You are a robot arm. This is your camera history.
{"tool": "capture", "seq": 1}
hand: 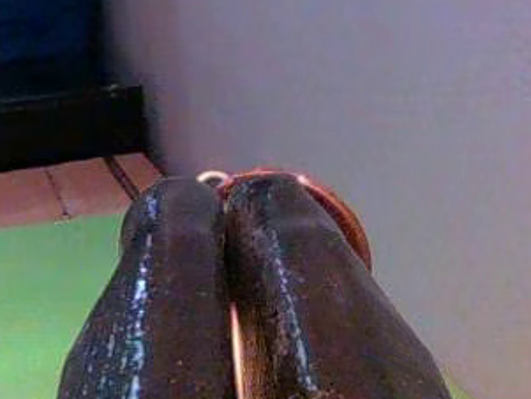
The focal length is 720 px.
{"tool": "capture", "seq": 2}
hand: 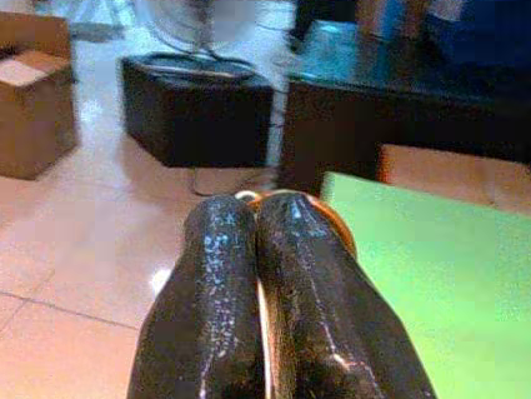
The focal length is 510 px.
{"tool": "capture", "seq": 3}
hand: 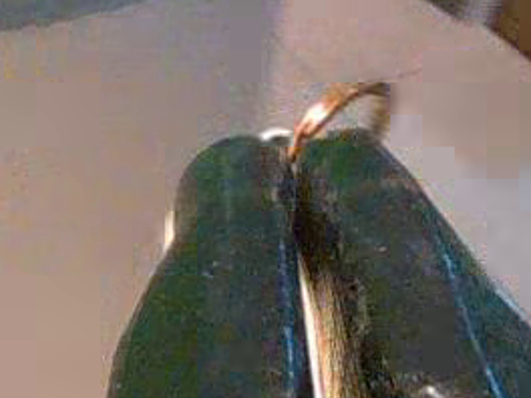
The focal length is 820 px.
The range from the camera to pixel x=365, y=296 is 6.9 centimeters.
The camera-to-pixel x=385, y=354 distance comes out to 6.5 centimeters.
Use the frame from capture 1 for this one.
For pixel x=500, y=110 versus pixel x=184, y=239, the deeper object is pixel x=500, y=110.
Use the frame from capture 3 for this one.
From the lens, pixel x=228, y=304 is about 6.6 centimeters away.
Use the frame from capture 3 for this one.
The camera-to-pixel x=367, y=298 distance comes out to 6.9 centimeters.
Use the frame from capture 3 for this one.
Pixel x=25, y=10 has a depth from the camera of 47.2 centimeters.
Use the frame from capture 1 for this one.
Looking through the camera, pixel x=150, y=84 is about 97.8 centimeters away.
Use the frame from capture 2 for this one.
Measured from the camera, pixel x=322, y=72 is 94.9 centimeters away.
